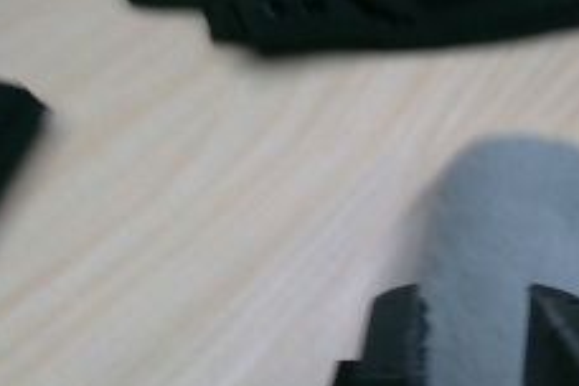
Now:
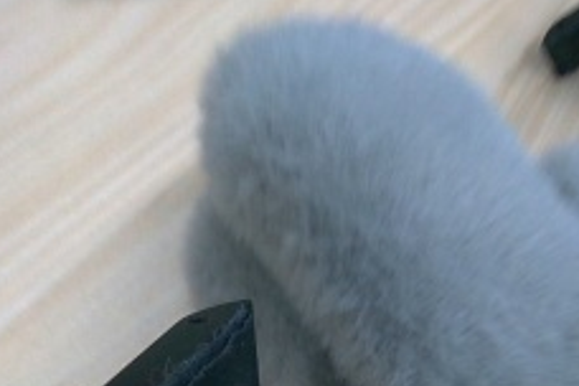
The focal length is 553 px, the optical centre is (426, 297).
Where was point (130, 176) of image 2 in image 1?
[328, 232]
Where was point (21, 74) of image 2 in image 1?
[231, 150]
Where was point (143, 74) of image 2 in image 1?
[323, 143]
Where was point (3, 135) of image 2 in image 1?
[227, 203]
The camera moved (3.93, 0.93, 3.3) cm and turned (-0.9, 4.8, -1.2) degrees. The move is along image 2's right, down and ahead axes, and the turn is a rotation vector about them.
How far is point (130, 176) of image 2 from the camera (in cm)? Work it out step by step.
Match in image 1: (328, 232)
Lens distortion: small
Corrected for the turn = (328, 232) rotated by (0.9, -4.8, 1.2) degrees = (281, 219)
Shift in x = 281 - 130 = 151 px
Pixels from centre = 281 - 426 = -145 px
Depth = (focal length * move right - pixels from centre * move ahead) / shift = (553 * 3.93 - (-145) * 3.3) / 151 = (2173.29 - (-478.5)) / 151 = 2651.79 / 151 = 17.6 cm
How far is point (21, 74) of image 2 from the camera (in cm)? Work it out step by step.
Match in image 1: (231, 150)
Lens distortion: small
Corrected for the turn = (231, 150) rotated by (0.9, -4.8, 1.2) degrees = (180, 131)
Shift in x = 180 - 21 = 159 px
Pixels from centre = 180 - 426 = -246 px
Depth = (focal length * move right - pixels from centre * move ahead) / shift = (553 * 3.93 - (-246) * 3.3) / 159 = (2173.29 - (-811.8)) / 159 = 2985.09 / 159 = 18.8 cm
